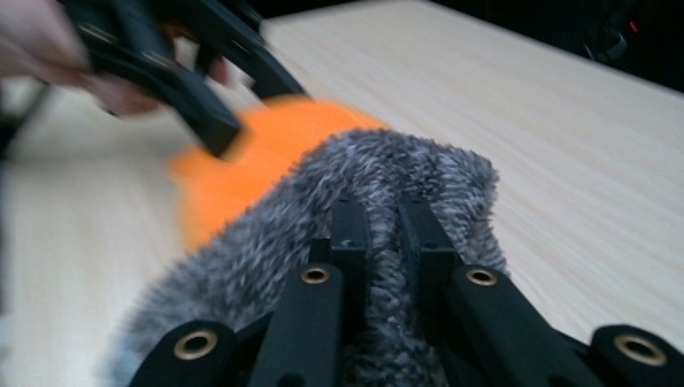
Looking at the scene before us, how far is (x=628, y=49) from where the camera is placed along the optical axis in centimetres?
153.8

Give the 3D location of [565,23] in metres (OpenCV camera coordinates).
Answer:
(0.894, -0.679, 1.389)

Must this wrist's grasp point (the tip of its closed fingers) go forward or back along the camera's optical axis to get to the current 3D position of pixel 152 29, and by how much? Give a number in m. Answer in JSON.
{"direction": "forward", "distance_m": 0.038}

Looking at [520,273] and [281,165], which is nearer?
[281,165]

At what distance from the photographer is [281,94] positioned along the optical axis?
18.5 cm

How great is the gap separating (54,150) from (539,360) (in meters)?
0.37

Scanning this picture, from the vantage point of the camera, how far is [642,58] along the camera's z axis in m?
1.51

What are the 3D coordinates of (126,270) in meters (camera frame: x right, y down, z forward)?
(-0.130, 0.047, 0.211)

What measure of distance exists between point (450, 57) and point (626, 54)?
164.5 centimetres

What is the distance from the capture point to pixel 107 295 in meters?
0.20

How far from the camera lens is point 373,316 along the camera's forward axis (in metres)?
0.08

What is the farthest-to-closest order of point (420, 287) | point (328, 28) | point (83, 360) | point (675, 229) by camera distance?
point (328, 28) → point (675, 229) → point (83, 360) → point (420, 287)

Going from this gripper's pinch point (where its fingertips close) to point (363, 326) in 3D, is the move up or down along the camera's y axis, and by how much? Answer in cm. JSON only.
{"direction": "down", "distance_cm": 2.3}

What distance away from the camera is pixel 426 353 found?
0.250ft

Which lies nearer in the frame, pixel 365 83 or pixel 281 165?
pixel 281 165

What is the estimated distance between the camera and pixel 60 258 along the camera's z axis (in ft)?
0.71

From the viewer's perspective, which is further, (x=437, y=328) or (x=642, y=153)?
(x=642, y=153)

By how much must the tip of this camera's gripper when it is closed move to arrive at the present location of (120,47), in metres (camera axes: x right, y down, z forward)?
(-0.099, -0.066, 0.029)

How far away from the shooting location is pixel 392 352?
76mm

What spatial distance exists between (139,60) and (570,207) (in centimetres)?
27.9

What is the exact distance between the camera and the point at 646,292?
0.20 m

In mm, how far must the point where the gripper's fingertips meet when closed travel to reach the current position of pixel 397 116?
244

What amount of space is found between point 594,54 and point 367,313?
1973mm

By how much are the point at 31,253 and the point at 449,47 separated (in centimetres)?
47.6

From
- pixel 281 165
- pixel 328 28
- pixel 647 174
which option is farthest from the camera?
pixel 328 28

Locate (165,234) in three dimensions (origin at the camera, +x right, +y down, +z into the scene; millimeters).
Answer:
(-117, 27, 232)

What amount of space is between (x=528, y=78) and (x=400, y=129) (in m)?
0.19
